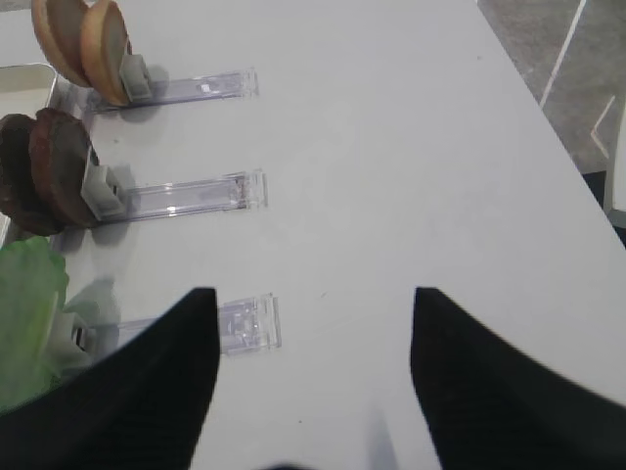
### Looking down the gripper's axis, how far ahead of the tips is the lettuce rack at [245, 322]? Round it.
About 19 centimeters

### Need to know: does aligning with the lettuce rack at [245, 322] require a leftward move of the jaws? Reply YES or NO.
YES

